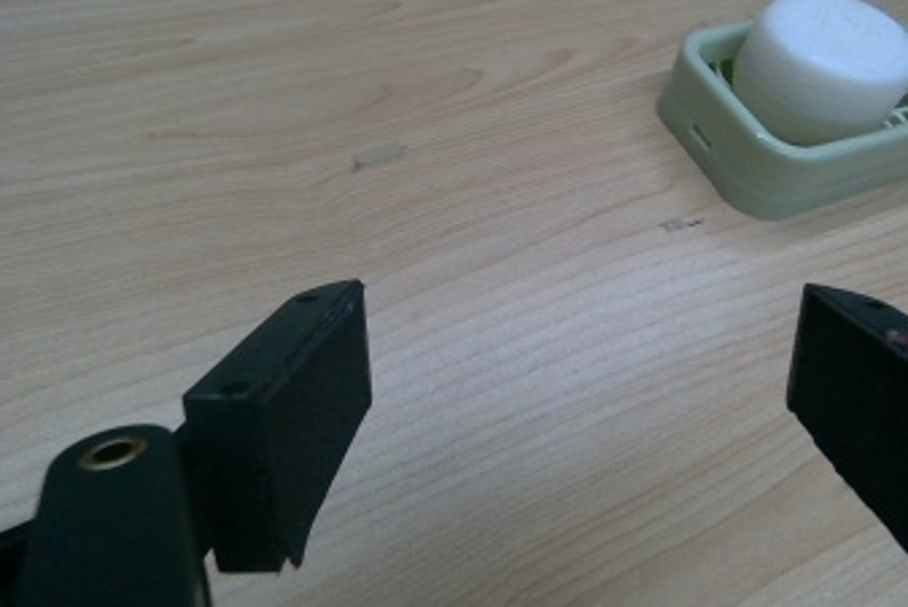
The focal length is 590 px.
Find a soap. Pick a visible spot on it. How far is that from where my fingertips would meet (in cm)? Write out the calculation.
Where the fingertips would meet: at (572, 322), depth ≈ 11.4 cm
Soap: at (823, 66), depth ≈ 21.8 cm
Ahead = object depth - fingertip depth = 21.8 - 11.4 = 10.4 cm
Right of the fingertips ≈ 10.3 cm
Down from the fingertips ≈ -8.9 cm
Distance = sqrt(ahead^2 + right^2 + down^2) = sqrt(10.4^2 + 10.3^2 + (-8.9)^2) = 17.1 cm
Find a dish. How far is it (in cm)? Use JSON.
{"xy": [744, 174], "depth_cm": 23.2}
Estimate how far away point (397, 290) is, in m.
0.204
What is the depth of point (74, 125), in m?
0.227
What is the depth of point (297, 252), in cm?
20.7
